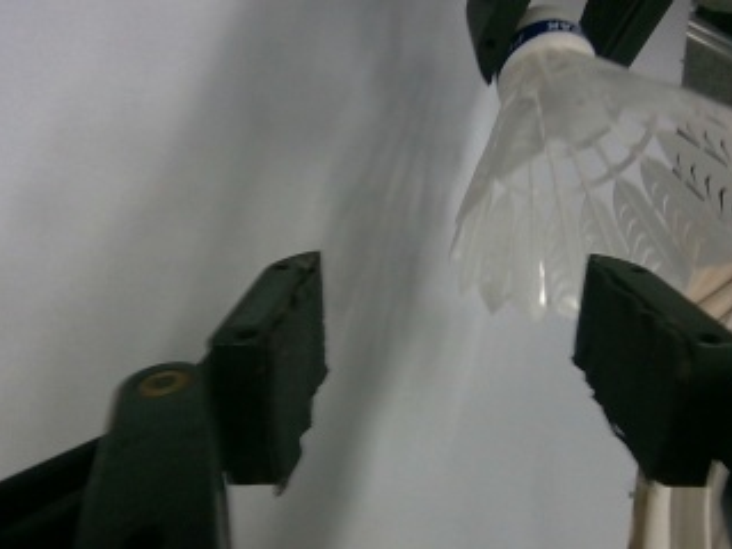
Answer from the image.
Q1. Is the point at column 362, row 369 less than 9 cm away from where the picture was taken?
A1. no

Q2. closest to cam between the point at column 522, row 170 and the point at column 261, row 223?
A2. the point at column 522, row 170

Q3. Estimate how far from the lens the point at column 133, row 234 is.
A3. about 17.2 cm

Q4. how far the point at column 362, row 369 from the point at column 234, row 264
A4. about 5.7 cm

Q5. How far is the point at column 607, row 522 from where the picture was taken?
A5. about 17.4 cm

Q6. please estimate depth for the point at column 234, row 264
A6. about 17.5 cm

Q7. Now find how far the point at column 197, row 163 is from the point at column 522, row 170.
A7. about 12.0 cm

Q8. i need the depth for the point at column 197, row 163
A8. about 18.1 cm

